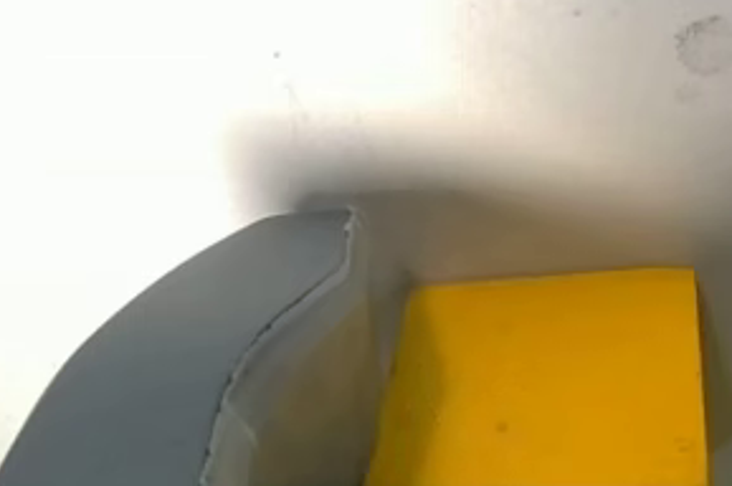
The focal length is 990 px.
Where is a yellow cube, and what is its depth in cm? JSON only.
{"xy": [535, 477], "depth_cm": 11.4}
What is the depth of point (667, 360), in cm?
12.1
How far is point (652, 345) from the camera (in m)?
0.124
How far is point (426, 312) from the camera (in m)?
0.140
